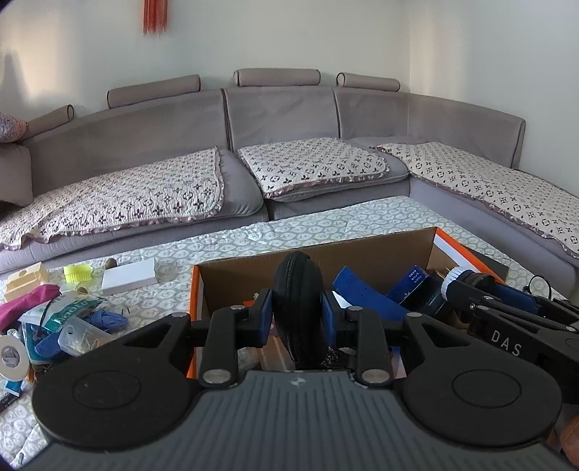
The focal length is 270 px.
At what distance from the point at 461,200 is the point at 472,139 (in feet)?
2.19

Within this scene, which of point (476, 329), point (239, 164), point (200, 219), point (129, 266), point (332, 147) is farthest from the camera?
point (332, 147)

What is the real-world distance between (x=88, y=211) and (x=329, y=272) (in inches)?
27.57

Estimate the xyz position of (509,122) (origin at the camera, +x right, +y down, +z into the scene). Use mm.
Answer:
(1006, -536, 923)

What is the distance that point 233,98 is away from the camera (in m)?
1.11

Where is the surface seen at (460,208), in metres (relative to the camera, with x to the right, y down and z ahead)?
(0.536, -0.085, 0.789)

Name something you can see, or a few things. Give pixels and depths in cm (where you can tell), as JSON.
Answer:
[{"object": "yellow brush", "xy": [77, 272], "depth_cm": 27.0}, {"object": "white box", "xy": [129, 277], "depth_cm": 28.9}, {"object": "tape roll", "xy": [12, 356]}, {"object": "clear case", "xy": [77, 335]}, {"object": "orange-rimmed cardboard box", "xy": [325, 254], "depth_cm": 22.3}, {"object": "black round zippered case", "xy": [298, 301], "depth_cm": 11.6}]

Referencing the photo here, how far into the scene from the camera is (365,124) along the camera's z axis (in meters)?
1.42

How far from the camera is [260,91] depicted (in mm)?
1148

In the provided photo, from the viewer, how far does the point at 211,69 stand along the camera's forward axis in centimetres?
105.1

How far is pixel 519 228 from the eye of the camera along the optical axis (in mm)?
592

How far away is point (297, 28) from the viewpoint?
1103 mm

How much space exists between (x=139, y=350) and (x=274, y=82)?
1.34 m

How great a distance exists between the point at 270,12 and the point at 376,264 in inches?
54.72

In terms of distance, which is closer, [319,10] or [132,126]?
[132,126]

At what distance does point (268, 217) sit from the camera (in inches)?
31.36

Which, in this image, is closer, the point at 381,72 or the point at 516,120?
the point at 516,120

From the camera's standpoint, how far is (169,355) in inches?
2.52
